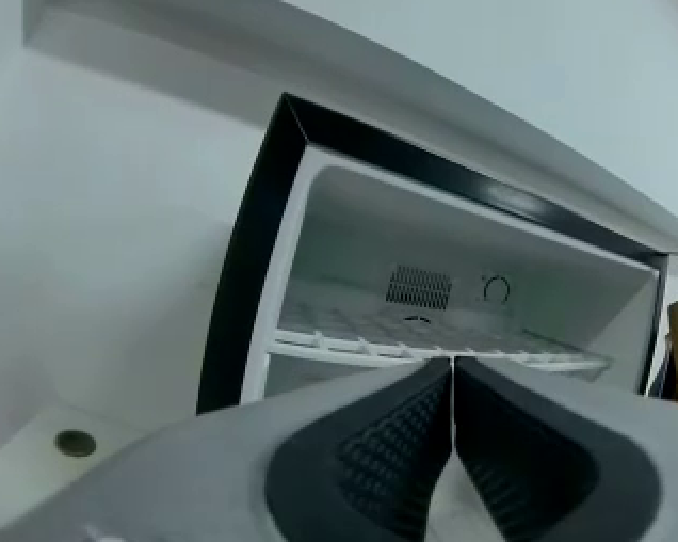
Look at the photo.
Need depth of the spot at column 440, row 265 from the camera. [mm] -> The spot at column 440, row 265 sits about 414 mm away.
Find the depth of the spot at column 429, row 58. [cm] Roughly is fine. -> Close to 43 cm.
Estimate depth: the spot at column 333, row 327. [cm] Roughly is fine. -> Roughly 30 cm from the viewpoint.
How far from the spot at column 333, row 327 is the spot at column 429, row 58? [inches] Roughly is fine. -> About 17 in, straight-line.
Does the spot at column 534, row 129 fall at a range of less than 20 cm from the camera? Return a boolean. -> False
